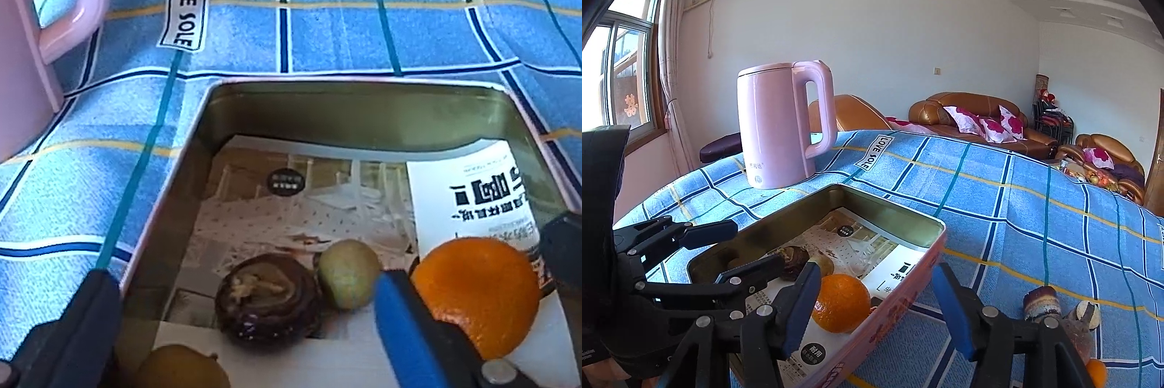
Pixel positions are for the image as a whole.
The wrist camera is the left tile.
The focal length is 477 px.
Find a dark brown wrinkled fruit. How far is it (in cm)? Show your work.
Position in the image: (268, 296)
Opposite edges: (217, 321), (318, 282)
Size in the image = √((318 − 217)² + (321 − 282)²) = 108 px
True size ≈ 3.7 cm
Distance from the camera = focal length × true size ÷ size in the image = 477 × 3.7 ÷ 108 = 16.3 cm
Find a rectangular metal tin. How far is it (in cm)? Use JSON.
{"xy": [360, 91], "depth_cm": 22.2}
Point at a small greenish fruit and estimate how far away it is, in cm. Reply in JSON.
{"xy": [348, 274], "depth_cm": 16.0}
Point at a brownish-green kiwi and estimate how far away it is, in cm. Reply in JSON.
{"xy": [181, 383], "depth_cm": 13.3}
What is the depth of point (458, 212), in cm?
20.3
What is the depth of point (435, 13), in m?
0.346
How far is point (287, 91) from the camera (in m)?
0.231
